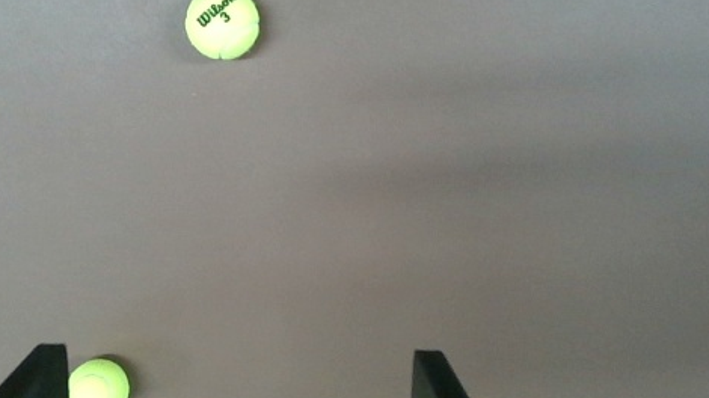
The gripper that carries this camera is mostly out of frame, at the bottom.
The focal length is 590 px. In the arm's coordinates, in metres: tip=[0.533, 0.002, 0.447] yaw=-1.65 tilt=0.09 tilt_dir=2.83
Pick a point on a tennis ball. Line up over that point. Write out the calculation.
Tennis ball: pixel (220, 15)
Spot straight below the gripper: (277, 143)
Error right in the picture ≈ -0.046 m
Error up in the picture ≈ 0.127 m
Picture right, in the arm's axes = (cos(yaw), sin(yaw)) = (cos(-1.65), sin(-1.65)) = (-0.079, -0.997)
Picture up, in the arm's axes = (-sin(yaw), cos(yaw)) = (0.997, -0.079)
Move = error right × picture right + error up × picture up = -0.046 × (-0.079, -0.997) + 0.127 × (0.997, -0.079) = (0.130, 0.036) m
Goal = tip + move = (0.533, 0.002) + (0.130, 0.036) = (0.663, 0.038) m
Distance to move = √(0.130² + 0.036²) = 0.135 m
Lined up before moving (within 0.02 m)? 0.135 ≥ 0.02, so no
